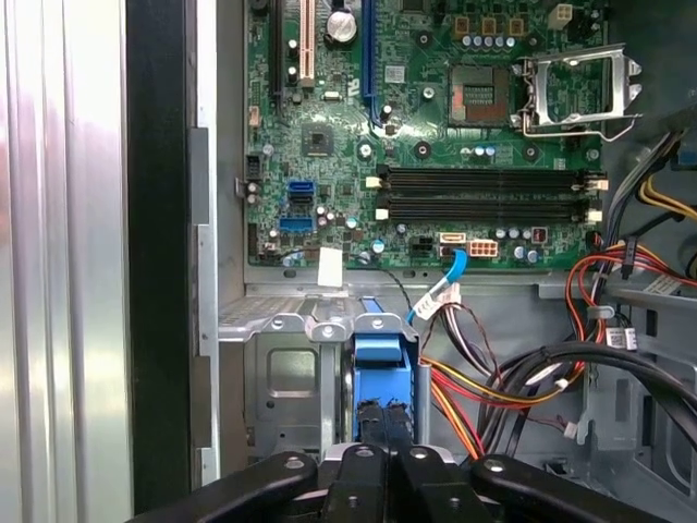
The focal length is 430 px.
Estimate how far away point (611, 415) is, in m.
0.263
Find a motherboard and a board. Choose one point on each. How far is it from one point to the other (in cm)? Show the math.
Motherboard: at (393, 155), depth ≈ 29.4 cm
Board: at (306, 136), depth ≈ 29.3 cm
Difference across the image ≈ 6.1 cm
Depth difference = 29.4 - 29.3 = 0.1 cm
Straight-line distance = sqrt(difference across the image^2 + depth difference^2) = sqrt(6.1^2 + 0.1^2) = 6.1 cm
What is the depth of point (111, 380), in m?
0.314
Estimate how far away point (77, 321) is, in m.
0.312
